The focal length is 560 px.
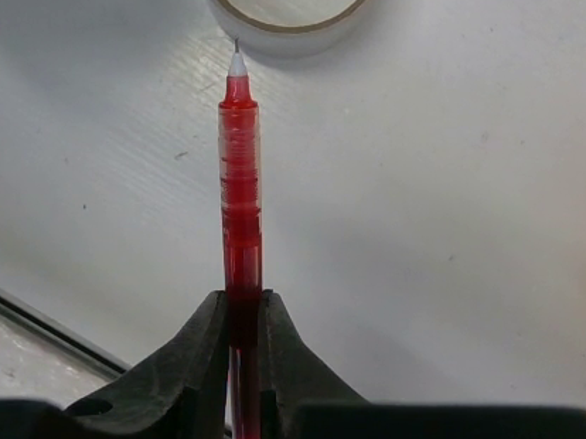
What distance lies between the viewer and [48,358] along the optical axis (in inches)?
11.05

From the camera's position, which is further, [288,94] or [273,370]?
[288,94]

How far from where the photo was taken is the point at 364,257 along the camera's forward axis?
28.4 centimetres

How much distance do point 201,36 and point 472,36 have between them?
131 mm

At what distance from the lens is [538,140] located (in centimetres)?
28.2

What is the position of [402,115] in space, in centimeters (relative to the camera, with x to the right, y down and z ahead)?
(5.4, -5.1, 27.8)

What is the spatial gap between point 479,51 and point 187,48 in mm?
142

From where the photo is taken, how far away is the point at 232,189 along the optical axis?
13.1cm

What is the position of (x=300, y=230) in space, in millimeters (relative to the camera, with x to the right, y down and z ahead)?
(4, 6, 282)

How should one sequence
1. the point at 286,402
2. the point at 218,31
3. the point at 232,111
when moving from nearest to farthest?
the point at 286,402 < the point at 232,111 < the point at 218,31

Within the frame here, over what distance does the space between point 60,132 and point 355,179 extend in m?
0.15

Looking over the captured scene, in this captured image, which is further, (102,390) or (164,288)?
(164,288)

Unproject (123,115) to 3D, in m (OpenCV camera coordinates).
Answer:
(-0.084, -0.052, 0.273)

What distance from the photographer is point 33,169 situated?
27.4cm

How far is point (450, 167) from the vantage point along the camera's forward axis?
0.28 m

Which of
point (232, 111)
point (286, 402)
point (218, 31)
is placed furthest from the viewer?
point (218, 31)

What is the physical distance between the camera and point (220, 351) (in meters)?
0.11

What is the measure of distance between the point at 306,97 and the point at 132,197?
0.10 meters

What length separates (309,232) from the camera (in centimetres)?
28.2

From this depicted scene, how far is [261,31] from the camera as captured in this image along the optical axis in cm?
23.1

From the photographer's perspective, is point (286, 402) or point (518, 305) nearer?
point (286, 402)

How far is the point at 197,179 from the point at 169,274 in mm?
51

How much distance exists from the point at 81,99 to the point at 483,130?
0.20 meters
